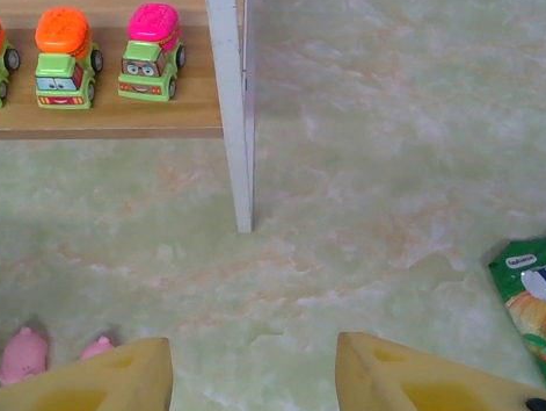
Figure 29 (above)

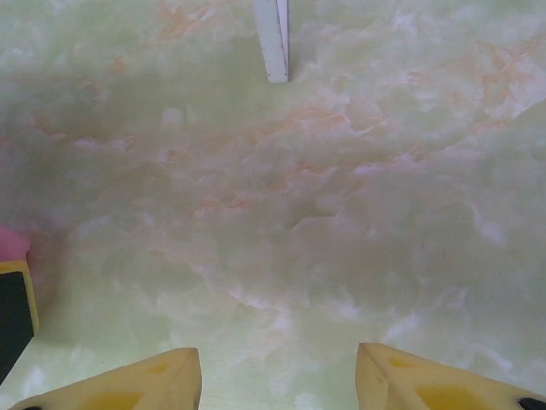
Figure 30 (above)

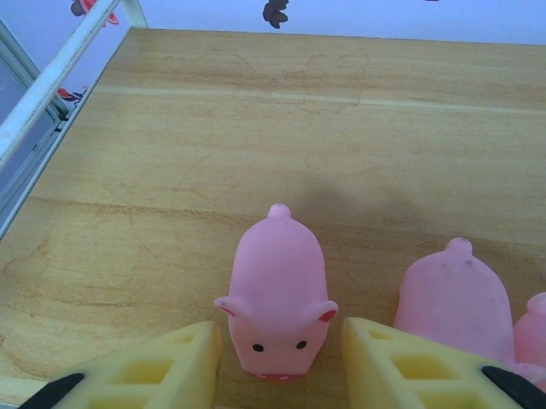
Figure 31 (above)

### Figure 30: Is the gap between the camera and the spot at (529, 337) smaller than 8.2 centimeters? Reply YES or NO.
NO

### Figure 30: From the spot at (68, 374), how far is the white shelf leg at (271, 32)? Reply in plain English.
A string stretched from the spot at (68, 374) to the white shelf leg at (271, 32) would measure 21.6 centimeters.

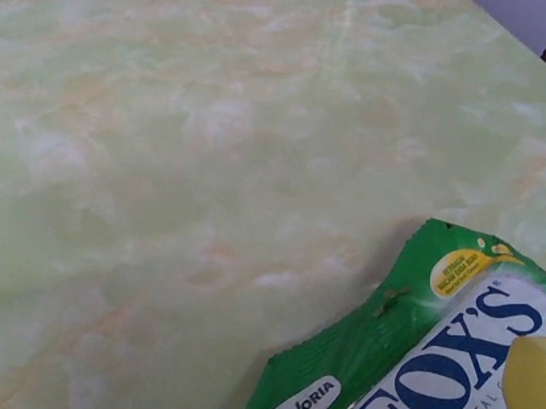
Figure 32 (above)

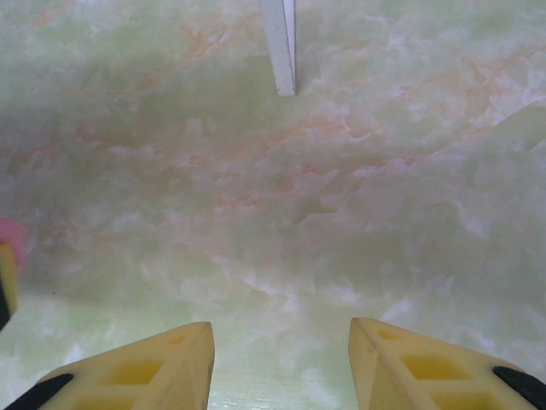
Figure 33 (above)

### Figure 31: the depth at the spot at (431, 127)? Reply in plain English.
The estimated depth of the spot at (431, 127) from the camera is 15.2 centimeters.

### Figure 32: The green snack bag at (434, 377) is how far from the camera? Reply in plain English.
From where the picture was taken, the green snack bag at (434, 377) is about 15.6 centimeters away.

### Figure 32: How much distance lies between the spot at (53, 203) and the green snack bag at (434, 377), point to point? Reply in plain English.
The green snack bag at (434, 377) lies at a distance from the spot at (53, 203) of about 15.0 centimeters.

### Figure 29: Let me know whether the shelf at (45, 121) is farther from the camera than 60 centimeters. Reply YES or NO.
NO

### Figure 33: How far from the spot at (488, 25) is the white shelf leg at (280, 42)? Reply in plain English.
The 3D distance between the white shelf leg at (280, 42) and the spot at (488, 25) comes to 16.2 centimeters.

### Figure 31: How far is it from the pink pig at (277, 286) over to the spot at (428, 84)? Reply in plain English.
Measured point to point, the pink pig at (277, 286) and the spot at (428, 84) are 13.6 centimeters apart.

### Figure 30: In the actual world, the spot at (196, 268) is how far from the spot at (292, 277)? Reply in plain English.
The 3D distance between the spot at (196, 268) and the spot at (292, 277) comes to 5.5 centimeters.

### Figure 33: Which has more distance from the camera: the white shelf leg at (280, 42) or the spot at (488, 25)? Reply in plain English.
Of the spot at (488, 25) and the white shelf leg at (280, 42), the one sitting further away is the spot at (488, 25).

